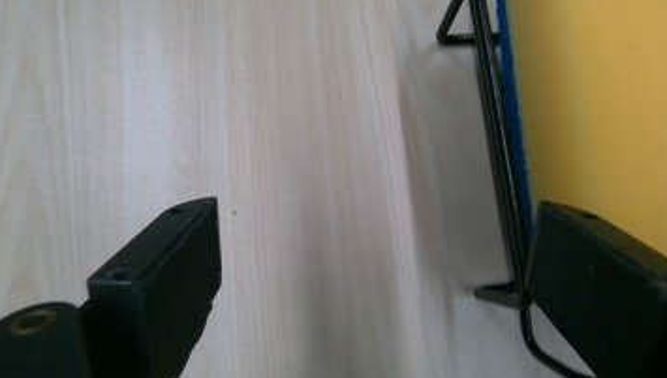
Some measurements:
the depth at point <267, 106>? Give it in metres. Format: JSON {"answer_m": 0.17}
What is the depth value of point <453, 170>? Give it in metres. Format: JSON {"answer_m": 0.17}
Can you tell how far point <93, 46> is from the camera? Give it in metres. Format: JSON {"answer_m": 0.16}
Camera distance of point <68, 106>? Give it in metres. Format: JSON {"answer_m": 0.16}
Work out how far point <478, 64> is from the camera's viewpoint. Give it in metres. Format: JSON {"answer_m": 0.17}
